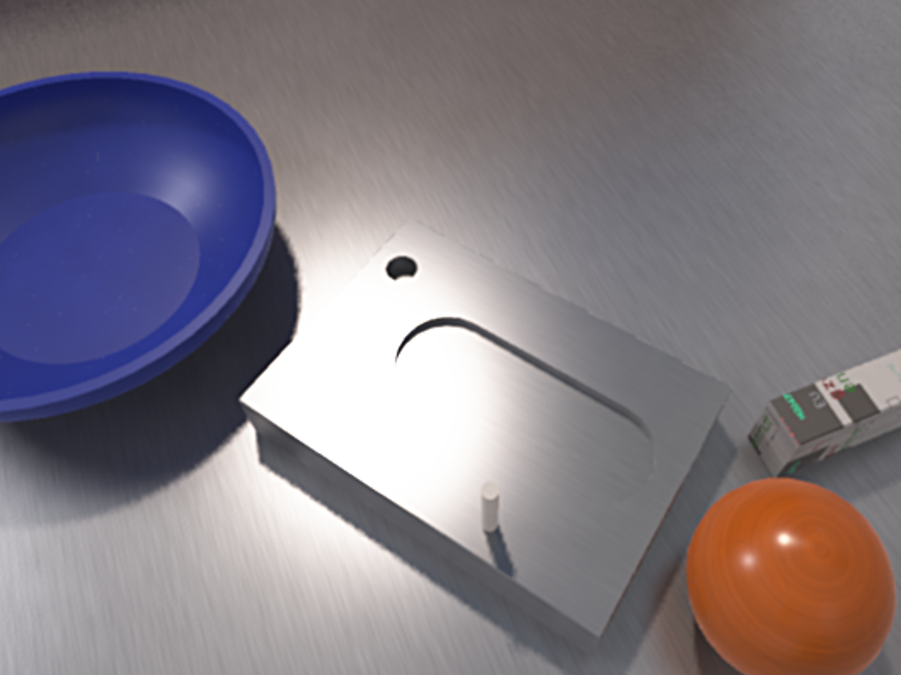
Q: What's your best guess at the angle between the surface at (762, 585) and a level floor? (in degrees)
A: 37 deg
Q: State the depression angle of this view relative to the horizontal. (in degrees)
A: 58 deg
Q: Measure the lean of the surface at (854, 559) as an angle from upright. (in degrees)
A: 69 deg
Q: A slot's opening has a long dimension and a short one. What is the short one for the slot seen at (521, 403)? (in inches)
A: 1.6 inches
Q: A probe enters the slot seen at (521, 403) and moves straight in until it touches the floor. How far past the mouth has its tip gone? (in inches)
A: 0.2 inches
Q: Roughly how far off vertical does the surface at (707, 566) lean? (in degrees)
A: 24 deg
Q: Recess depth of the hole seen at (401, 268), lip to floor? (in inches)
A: 0.4 inches
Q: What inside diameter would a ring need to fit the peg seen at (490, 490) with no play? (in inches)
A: 0.2 inches
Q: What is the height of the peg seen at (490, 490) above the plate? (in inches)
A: 1.2 inches
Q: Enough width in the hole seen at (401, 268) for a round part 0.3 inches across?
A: yes
